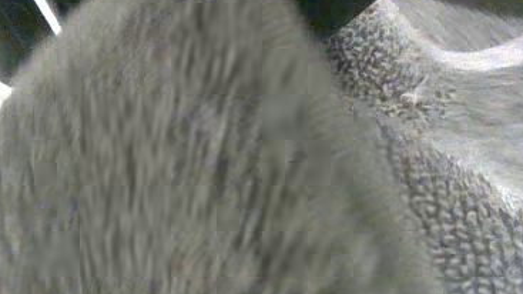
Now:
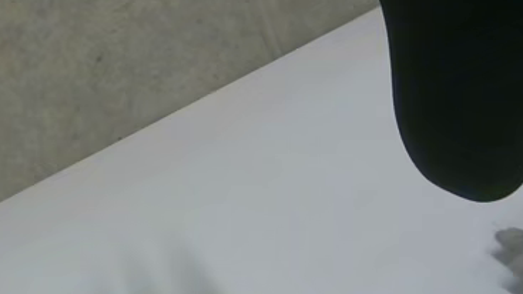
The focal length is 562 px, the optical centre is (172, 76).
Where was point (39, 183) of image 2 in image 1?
out of view
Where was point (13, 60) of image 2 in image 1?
out of view
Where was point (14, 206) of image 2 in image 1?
out of view
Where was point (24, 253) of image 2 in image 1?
out of view
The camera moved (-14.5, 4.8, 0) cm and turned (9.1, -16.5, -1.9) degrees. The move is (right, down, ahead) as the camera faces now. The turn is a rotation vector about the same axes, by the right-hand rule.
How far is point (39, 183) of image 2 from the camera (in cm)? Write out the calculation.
Match in image 1: out of view, so can't triangulate
Depth by eye ≈ 65.7 cm
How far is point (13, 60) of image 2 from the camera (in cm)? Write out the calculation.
Match in image 1: out of view, so can't triangulate
Depth by eye ≈ 64.2 cm
